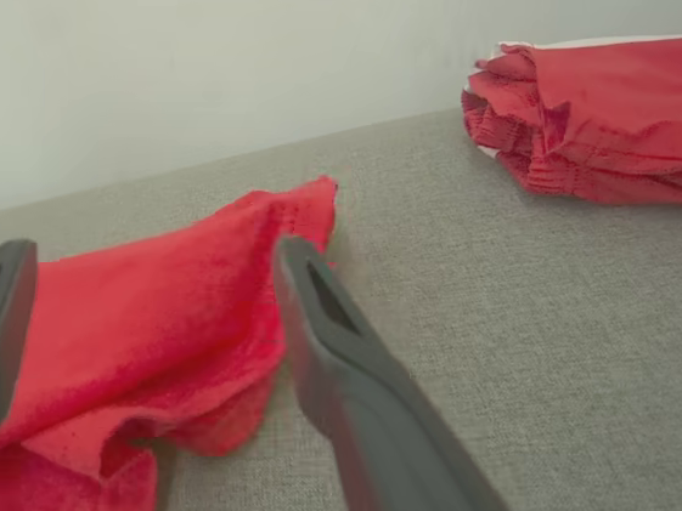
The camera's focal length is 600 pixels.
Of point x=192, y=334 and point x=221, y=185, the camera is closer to point x=192, y=334.
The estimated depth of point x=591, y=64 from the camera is 29.8 centimeters.
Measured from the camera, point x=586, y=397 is 21.0 centimeters away.
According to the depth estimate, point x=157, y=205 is 35.3 centimeters from the camera.
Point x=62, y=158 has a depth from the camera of 53.4 centimeters.
